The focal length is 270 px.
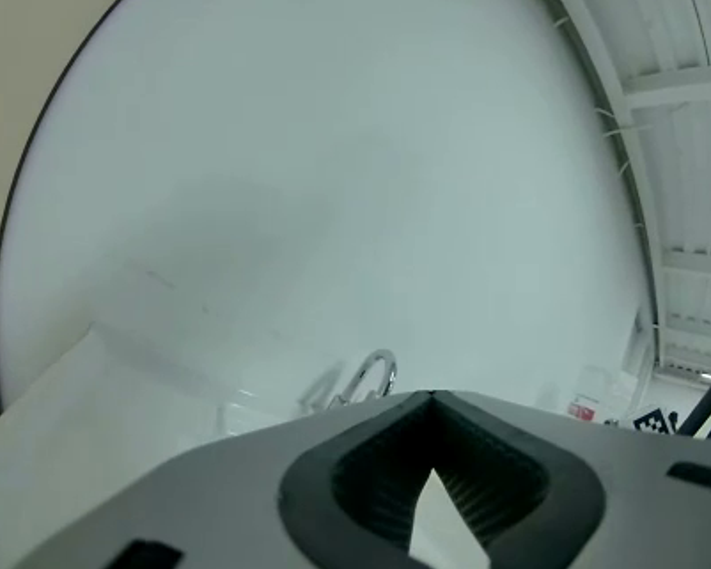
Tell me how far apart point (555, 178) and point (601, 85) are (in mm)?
955

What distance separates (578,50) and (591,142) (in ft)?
1.939

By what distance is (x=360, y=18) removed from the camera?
51.0 cm

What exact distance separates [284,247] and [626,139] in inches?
79.49

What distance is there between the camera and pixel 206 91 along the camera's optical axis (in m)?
0.449

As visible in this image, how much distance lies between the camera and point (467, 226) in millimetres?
740

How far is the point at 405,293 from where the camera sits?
27.35 inches

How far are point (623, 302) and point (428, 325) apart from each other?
7.252 ft

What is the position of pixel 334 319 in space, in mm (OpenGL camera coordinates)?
(-50, -81, -631)

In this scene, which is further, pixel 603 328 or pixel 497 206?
pixel 603 328

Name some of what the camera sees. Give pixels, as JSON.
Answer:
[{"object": "faucet", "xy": [373, 374]}]

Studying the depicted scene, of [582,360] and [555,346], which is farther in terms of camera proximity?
[582,360]

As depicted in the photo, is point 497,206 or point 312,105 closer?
point 312,105

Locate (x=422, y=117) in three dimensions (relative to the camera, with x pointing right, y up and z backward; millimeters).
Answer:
(161, 448, -627)

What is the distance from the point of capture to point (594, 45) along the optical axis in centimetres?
69.5

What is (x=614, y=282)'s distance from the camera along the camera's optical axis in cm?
140.1

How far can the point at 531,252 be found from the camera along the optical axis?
35.09 inches

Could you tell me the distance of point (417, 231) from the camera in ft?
2.230
